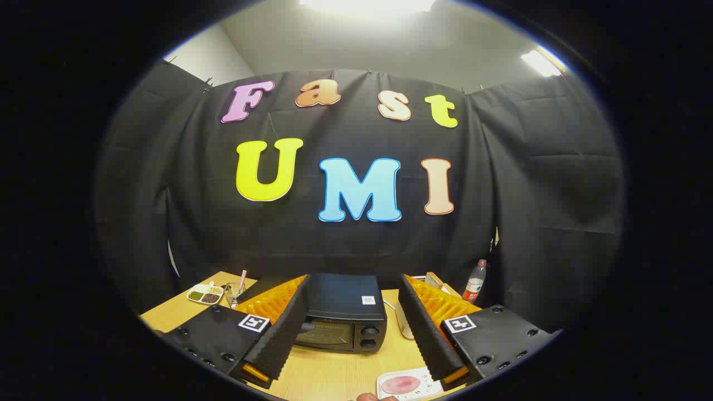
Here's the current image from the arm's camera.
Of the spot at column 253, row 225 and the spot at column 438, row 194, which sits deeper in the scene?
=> The spot at column 438, row 194
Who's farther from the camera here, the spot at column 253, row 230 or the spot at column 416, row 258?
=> The spot at column 416, row 258
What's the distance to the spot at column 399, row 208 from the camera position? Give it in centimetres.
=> ~76.6 centimetres
